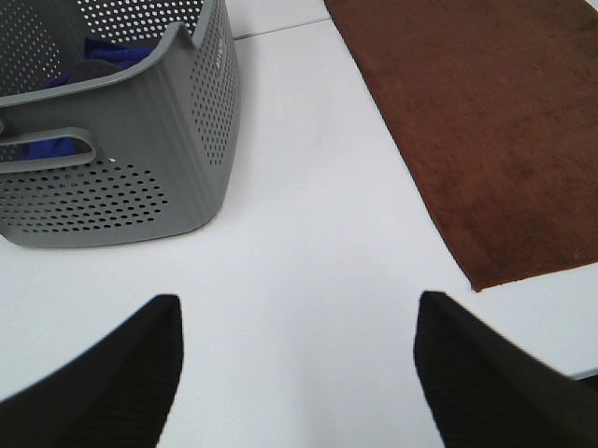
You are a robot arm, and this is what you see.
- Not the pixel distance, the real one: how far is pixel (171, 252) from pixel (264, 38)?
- 38.3 centimeters.
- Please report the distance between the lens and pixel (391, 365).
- 35.6 centimeters.
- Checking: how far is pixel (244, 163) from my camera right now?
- 52.1 centimeters.
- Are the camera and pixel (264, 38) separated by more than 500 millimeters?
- Yes.
